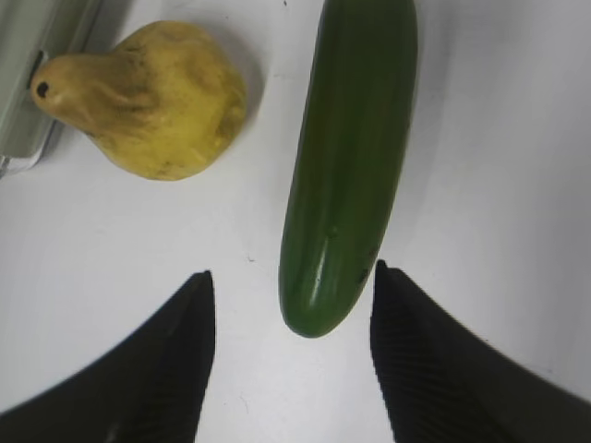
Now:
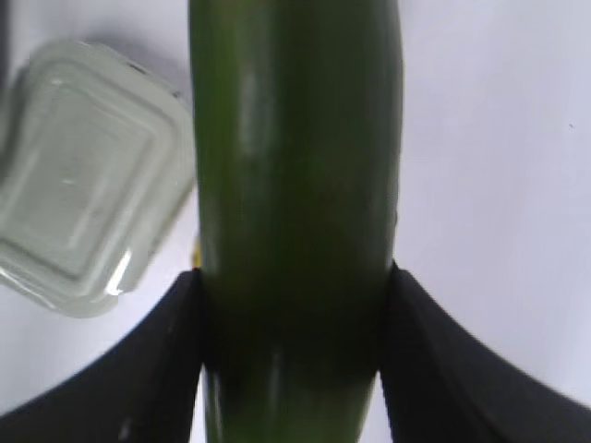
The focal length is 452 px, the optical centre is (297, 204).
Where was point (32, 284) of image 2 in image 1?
out of view
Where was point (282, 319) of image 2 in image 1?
moved
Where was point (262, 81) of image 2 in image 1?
moved
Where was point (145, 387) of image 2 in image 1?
on the gripper
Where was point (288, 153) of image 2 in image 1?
moved
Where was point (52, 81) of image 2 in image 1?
out of view
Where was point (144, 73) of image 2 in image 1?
out of view
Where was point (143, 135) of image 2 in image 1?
out of view
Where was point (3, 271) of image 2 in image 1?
out of view
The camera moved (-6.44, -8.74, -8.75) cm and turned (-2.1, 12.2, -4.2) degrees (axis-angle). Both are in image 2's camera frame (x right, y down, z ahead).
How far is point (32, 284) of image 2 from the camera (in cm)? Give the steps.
In image 1: out of view, so can't triangulate
Estimated depth ≈ 25.1 cm
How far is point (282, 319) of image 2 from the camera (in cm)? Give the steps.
In image 1: it moved, so can't triangulate
Estimated depth ≈ 9.7 cm
